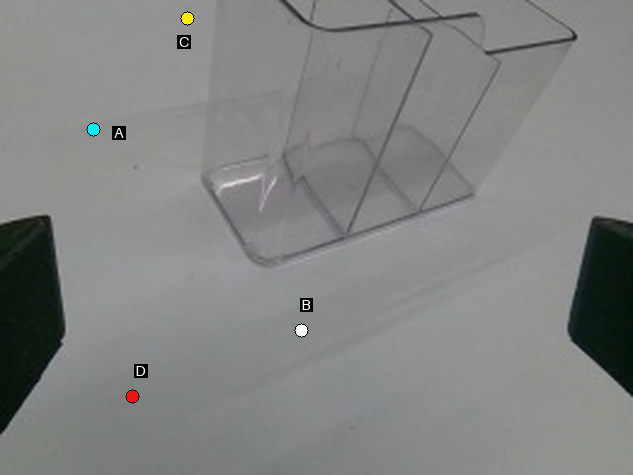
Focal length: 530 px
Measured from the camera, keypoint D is 16.2 centimetres away.
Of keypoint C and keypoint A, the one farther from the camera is keypoint C.
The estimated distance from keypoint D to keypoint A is 13.3 centimetres.
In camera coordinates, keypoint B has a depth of 19.3 centimetres.
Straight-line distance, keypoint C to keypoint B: 22.5 centimetres.
